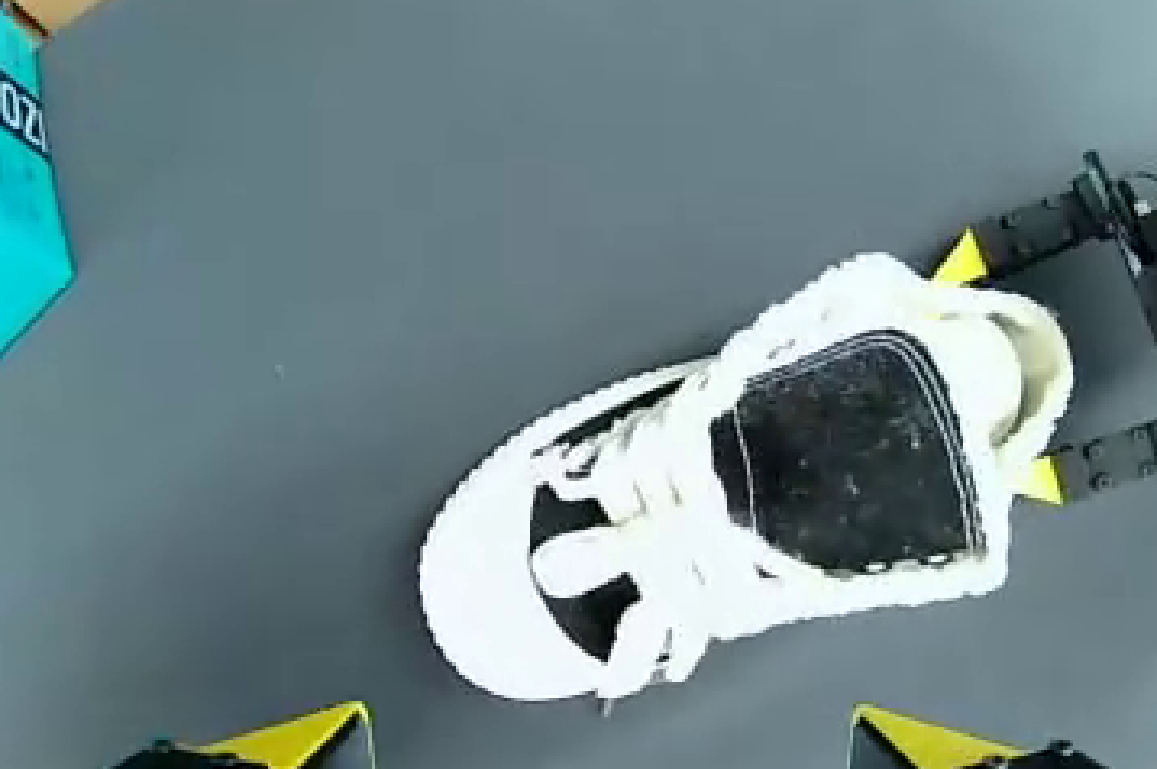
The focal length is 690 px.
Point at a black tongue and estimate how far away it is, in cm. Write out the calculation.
Position in the image: (841, 463)
Opposite edges: (812, 358), (870, 566)
Apparent size = √((870 − 812)² + (566 − 358)²) = 216 px
Real size ≈ 5.9 cm
Depth = focal length × real size / apparent size = 690 × 5.9 / 216 = 18.8 cm
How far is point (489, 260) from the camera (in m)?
0.265
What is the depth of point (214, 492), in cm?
25.8
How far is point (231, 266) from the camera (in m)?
0.261
